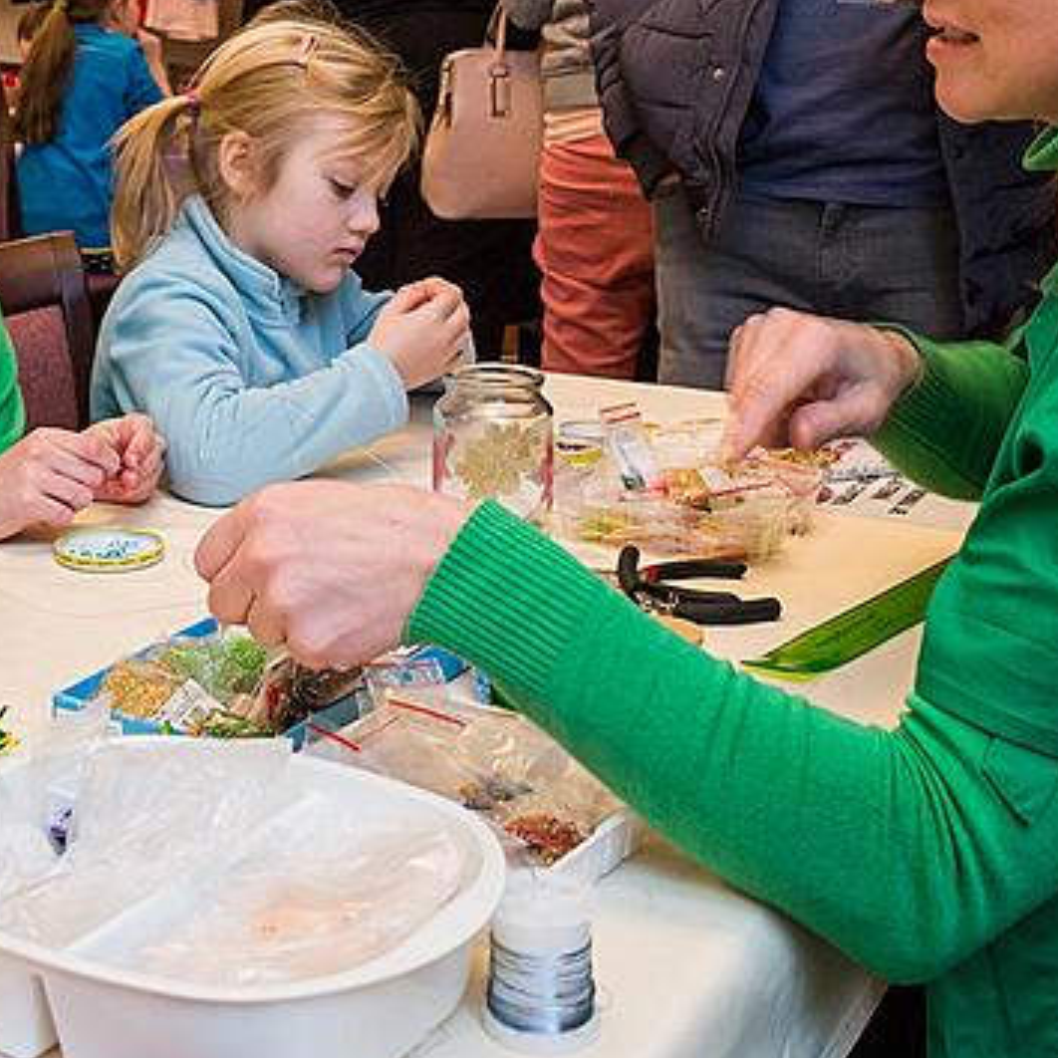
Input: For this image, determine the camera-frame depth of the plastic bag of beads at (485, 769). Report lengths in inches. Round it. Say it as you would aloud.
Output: Forty-four inches.
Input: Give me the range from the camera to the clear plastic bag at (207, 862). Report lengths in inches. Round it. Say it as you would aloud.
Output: Thirty-nine inches.
